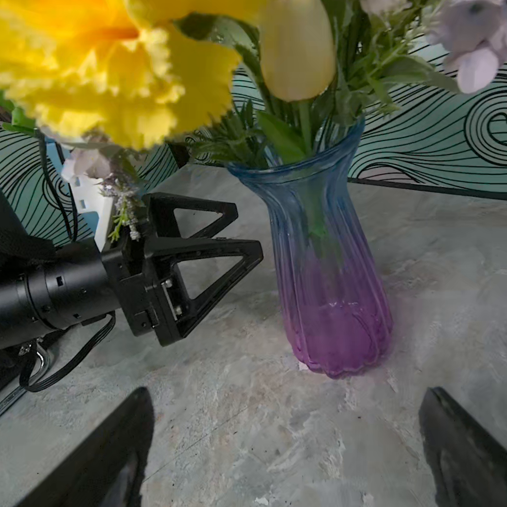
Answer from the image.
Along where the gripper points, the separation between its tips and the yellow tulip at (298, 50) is 89mm.
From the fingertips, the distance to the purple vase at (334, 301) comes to 178mm.
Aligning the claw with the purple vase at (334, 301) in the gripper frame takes 41mm to the right and 87mm down.
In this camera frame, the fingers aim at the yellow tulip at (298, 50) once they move up.
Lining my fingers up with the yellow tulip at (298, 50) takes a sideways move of 5mm to the right.
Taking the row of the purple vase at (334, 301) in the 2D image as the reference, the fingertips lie below it.
